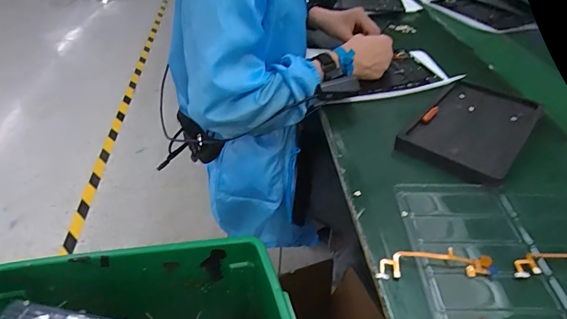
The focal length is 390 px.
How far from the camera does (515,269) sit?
426 mm

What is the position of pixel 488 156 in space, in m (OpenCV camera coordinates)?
(0.297, -0.004, 0.559)

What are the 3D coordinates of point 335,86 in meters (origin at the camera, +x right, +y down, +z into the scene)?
(0.089, -0.124, 0.661)

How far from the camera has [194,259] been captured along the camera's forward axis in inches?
24.55

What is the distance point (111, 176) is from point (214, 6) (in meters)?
1.363

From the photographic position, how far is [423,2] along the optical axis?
1.257 meters

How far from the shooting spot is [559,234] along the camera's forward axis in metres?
0.473

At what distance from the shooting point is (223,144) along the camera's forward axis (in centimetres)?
86.2

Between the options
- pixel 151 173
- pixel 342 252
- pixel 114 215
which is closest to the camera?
pixel 342 252

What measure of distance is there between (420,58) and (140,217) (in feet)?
3.807

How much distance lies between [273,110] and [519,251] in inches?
15.52

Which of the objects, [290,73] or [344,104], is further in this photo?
[344,104]

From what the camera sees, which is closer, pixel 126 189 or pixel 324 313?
pixel 324 313

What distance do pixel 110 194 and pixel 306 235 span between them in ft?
3.353

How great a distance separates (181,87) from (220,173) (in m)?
0.203

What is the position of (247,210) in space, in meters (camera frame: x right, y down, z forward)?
(-0.080, 0.113, 0.861)

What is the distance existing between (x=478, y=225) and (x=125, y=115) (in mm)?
2042

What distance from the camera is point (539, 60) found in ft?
2.918

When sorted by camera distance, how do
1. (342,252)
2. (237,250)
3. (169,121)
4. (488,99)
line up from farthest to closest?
(342,252), (169,121), (488,99), (237,250)

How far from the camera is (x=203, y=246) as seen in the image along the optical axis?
0.615 meters

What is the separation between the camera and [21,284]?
0.597 metres

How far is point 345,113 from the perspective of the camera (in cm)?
70.3

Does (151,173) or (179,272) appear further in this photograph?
(151,173)
